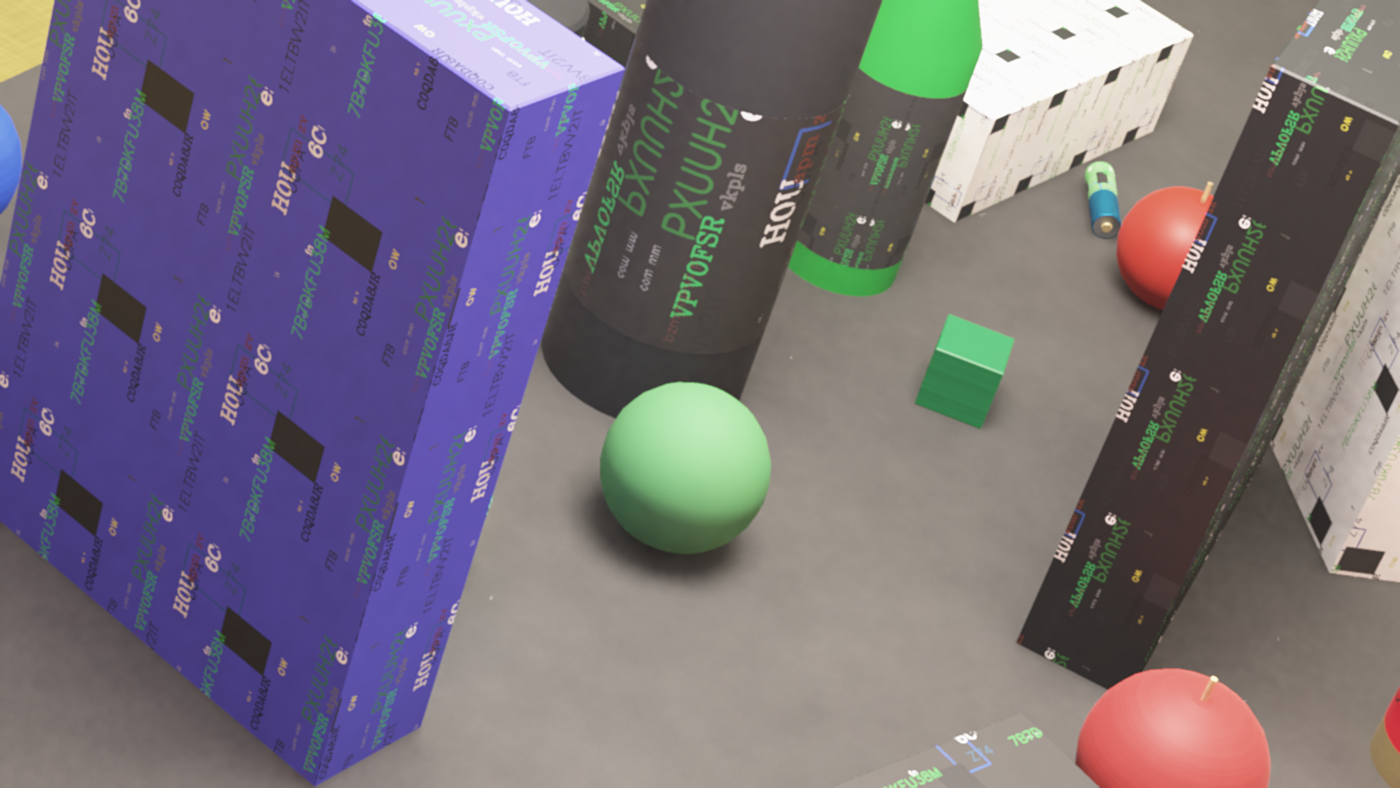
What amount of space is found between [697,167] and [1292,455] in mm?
336

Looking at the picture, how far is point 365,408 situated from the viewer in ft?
3.37

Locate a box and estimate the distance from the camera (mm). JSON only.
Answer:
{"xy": [1229, 341], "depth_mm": 1181}

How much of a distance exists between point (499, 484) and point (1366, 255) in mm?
397

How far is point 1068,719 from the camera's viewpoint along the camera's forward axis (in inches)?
49.18

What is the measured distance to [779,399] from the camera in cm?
137.1

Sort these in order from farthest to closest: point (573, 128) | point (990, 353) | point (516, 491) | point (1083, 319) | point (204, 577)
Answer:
point (1083, 319)
point (990, 353)
point (516, 491)
point (204, 577)
point (573, 128)

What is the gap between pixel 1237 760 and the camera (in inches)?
45.72

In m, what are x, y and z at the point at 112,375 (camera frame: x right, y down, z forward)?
(-0.201, -0.006, 1.100)

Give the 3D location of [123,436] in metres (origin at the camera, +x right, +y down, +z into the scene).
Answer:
(-0.198, 0.015, 1.106)

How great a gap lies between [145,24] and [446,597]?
0.22 meters

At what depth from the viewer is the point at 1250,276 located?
1.17 metres

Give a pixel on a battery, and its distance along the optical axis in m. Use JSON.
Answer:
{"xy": [1103, 200], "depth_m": 1.563}

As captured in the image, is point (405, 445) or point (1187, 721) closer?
point (405, 445)

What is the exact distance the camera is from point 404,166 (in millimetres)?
981

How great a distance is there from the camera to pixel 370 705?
1099mm

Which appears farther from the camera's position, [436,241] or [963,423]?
[963,423]

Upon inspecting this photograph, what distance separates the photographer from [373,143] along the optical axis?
0.99 m

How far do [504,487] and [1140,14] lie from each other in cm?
52.5
